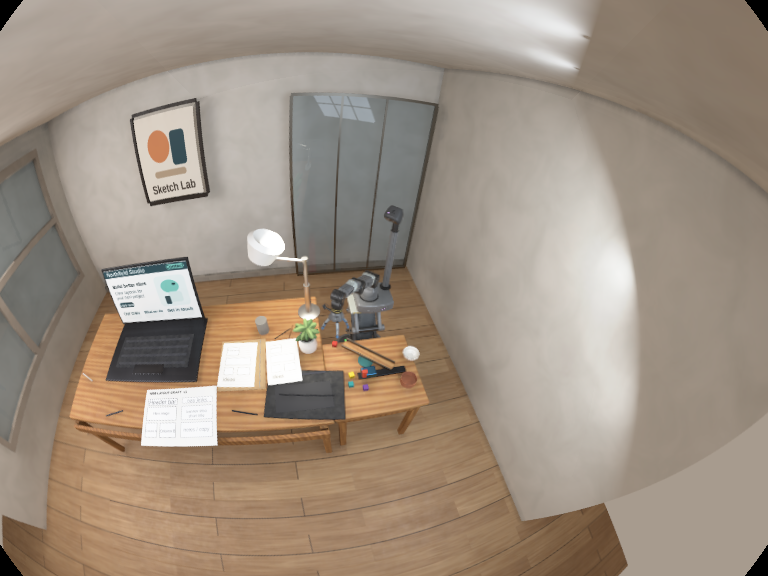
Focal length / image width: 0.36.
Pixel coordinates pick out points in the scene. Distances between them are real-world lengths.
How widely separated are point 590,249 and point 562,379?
81.8cm

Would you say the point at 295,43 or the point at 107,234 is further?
the point at 107,234

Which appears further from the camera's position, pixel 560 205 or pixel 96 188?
pixel 96 188

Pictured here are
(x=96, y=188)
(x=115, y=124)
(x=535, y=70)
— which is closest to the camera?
(x=535, y=70)

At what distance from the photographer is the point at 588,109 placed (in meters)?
1.00

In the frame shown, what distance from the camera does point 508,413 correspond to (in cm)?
196.2

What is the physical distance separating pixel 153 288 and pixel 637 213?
3.10 metres

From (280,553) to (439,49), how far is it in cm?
358.8

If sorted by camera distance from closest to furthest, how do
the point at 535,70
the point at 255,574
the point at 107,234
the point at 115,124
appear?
1. the point at 535,70
2. the point at 255,574
3. the point at 115,124
4. the point at 107,234

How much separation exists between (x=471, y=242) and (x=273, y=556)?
3.11 meters

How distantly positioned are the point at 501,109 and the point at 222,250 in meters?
3.39

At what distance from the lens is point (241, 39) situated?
966 mm

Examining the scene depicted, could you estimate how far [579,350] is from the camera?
131.9 cm

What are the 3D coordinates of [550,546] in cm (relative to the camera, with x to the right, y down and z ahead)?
(148.1, 229.9, 137.6)

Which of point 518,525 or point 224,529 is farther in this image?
point 518,525

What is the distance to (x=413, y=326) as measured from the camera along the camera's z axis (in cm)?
319.8

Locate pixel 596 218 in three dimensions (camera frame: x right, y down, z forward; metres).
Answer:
(1.127, -0.369, 1.144)

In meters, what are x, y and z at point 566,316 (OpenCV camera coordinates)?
(1.096, 0.171, 1.419)

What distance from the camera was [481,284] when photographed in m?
2.29

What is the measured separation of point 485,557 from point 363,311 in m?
2.32

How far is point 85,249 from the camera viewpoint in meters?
2.24

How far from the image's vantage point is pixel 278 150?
99.14 inches

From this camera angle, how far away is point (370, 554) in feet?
4.62
